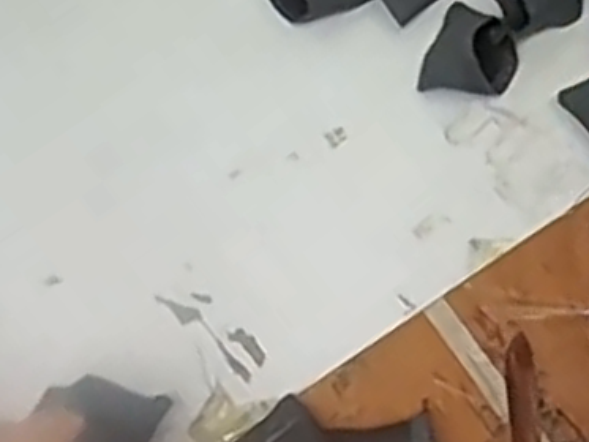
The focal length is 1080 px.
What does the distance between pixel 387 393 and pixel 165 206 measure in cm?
12.6

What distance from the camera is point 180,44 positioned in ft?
1.599

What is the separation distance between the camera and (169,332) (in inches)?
16.95

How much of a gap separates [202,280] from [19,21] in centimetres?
16.0

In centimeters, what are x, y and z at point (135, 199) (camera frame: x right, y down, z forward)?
(-6.4, -0.9, 45.9)

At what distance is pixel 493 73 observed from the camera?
438mm

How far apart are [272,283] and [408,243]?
2.19 inches

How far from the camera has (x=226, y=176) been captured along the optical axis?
0.454 metres

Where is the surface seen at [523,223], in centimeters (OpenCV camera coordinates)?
(9.1, 0.1, 42.0)

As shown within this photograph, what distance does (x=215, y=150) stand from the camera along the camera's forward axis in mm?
460

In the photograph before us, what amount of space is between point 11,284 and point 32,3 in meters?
0.138

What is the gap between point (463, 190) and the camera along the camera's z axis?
0.429 m

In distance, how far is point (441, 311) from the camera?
40.0 centimetres

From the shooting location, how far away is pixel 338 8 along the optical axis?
470 millimetres

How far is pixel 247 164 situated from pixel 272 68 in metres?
0.046

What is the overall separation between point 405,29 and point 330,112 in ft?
0.160

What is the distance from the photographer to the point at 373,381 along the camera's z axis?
0.397 m

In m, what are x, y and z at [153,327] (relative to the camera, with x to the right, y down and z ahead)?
(-0.053, 0.041, 0.432)
